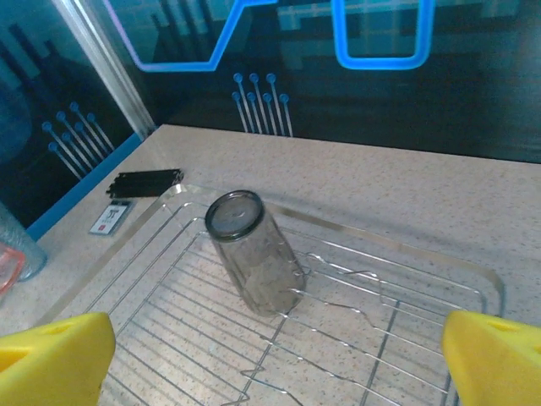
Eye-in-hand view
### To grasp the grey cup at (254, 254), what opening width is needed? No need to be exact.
7 centimetres

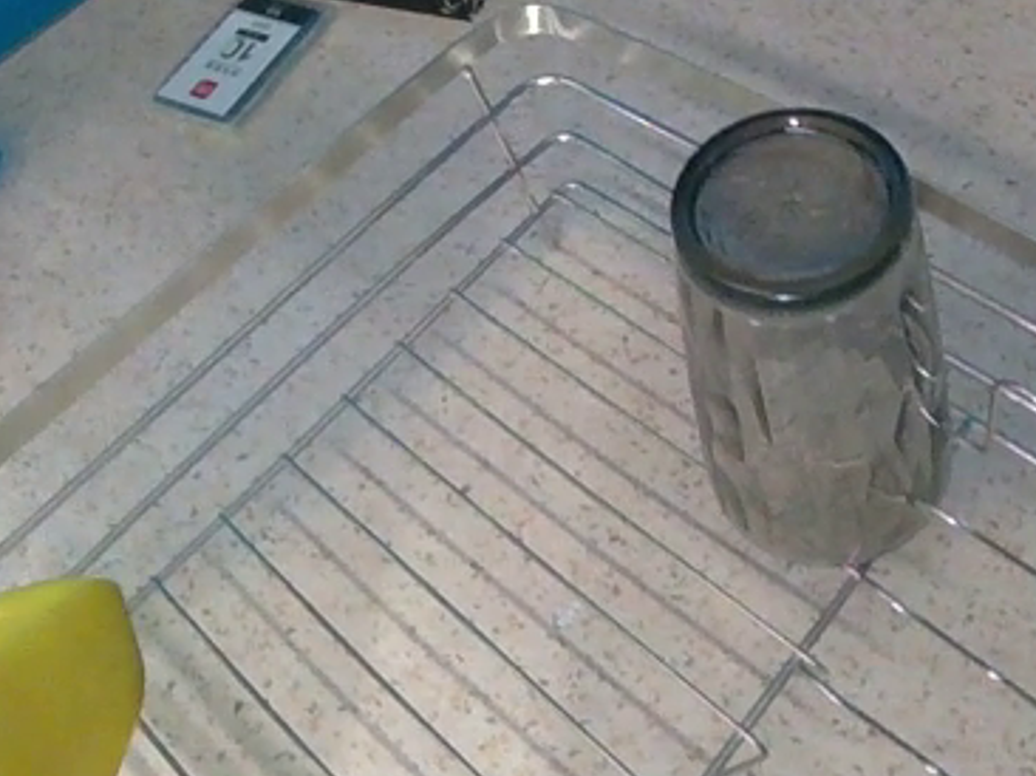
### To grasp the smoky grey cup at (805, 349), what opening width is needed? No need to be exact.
7 centimetres

